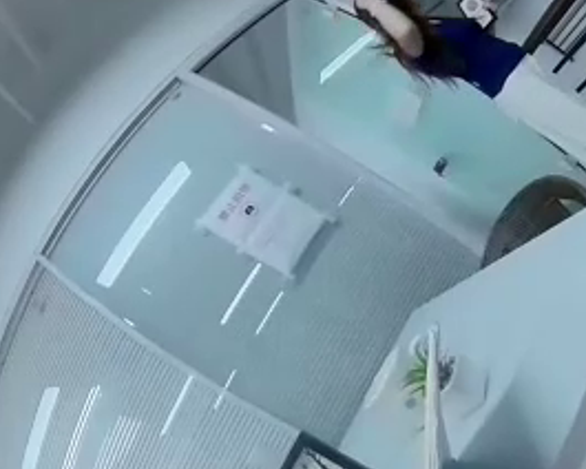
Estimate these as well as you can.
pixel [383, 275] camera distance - 4.5 ft
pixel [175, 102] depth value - 5.9 ft
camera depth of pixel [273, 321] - 4.5 ft
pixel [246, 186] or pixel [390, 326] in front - pixel [390, 326]
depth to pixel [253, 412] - 4.1 ft
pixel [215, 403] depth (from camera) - 4.2 ft
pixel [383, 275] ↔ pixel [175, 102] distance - 4.4 ft
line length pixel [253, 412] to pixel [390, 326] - 2.1 ft
